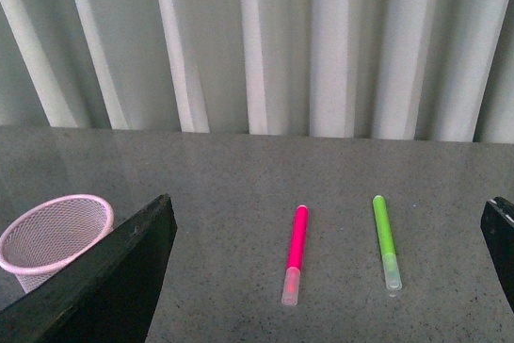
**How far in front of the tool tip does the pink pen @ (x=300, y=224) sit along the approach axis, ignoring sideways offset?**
253 mm.

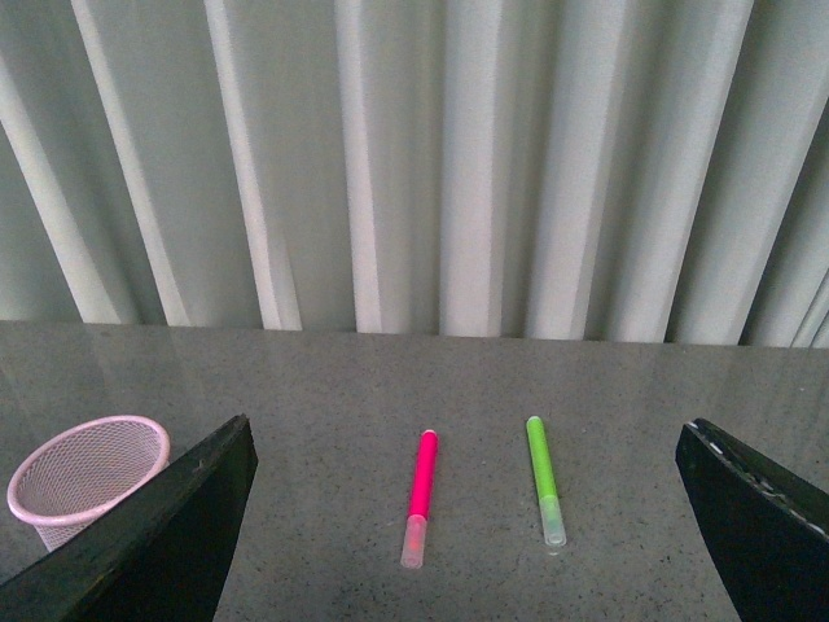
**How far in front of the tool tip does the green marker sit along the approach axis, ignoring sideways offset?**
242 mm.

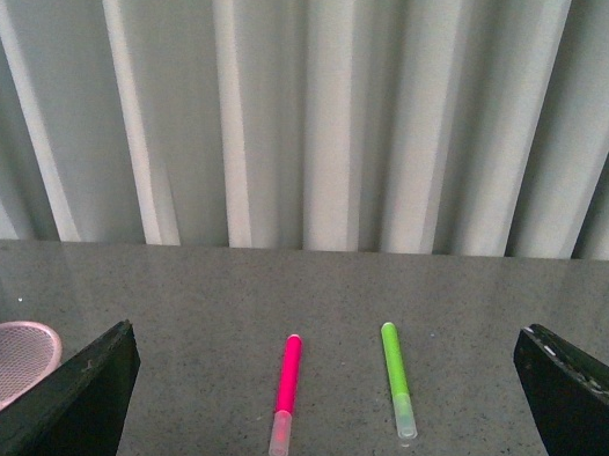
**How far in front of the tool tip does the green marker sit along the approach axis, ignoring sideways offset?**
229 mm.

